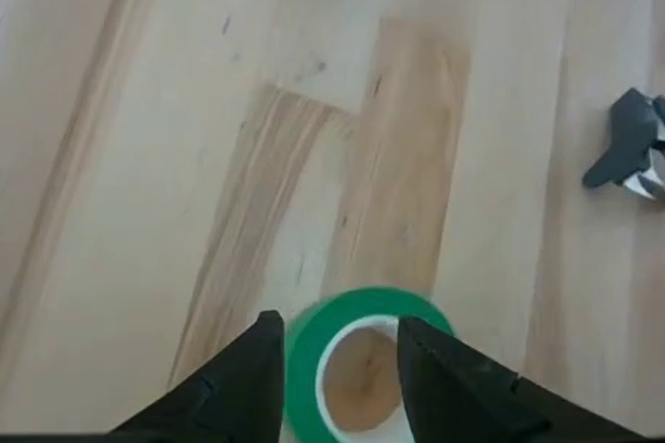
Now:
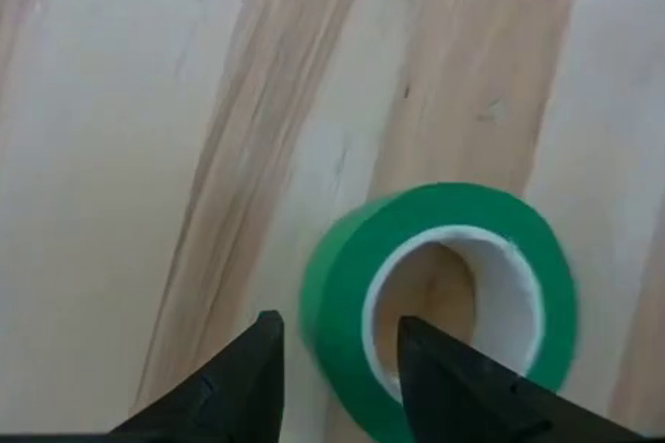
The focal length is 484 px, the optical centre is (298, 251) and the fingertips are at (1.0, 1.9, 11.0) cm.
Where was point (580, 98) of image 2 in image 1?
[467, 224]
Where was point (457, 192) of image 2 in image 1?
[382, 292]
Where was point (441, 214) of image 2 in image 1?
[371, 307]
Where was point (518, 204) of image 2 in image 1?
[423, 302]
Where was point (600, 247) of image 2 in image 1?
[491, 330]
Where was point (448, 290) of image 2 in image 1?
[381, 364]
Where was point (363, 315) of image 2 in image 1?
[317, 382]
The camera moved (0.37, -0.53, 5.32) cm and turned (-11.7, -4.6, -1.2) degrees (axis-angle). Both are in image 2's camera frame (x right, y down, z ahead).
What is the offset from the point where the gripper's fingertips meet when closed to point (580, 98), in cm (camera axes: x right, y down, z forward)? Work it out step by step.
In image 1: (467, 224)
Lens distortion: small
With the camera's turn undone = (467, 224) rotated by (11.7, 4.6, 1.2) degrees = (520, 124)
Disparity in x = 520 - 580 = -60 px
Pixels from centre = 520 - 298 = 222 px
Depth = (focal length * move right - pixels from centre * move ahead) / disparity = (484 * 0.37 - 222 * 5.32) / (-60) = (179.08 - 1181.04) / (-60) = -1001.96 / (-60) = 16.7 cm
Right of the camera ~ 9.9 cm
Down from the camera ~ -5.3 cm
Offset = (right, down, depth) - fingertips = (9.9, -5.3, 16.7) - (1.0, 1.9, 11.0) = (8.9, -7.2, 5.7) cm
Would the fingertips close on that exact spot? no
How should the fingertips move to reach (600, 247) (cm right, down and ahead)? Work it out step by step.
In image 1: (491, 330)
Lens distortion: small
With the camera's turn undone = (491, 330) rotated by (11.7, 4.6, 1.2) degrees = (534, 236)
Disparity in x = 534 - 600 = -66 px
Pixels from centre = 534 - 298 = 236 px
Depth = (focal length * move right - pixels from centre * move ahead) / disparity = (484 * 0.37 - 236 * 5.32) / (-66) = (179.08 - 1255.52) / (-66) = -1076.44 / (-66) = 16.3 cm
Right of the camera = (x - centre x) * depth / focal length = (600 - 298) * 16.3 / 484 = 10.2 cm
Down from the camera = (y - centre y) * depth / focal length = (247 - 251) * 16.3 / 484 = -0.1 cm
Offset = (right, down, depth) - fingertips = (10.2, -0.1, 16.3) - (1.0, 1.9, 11.0) = (9.2, -2.0, 5.3) cm
Would the fingertips close on that exact spot? no
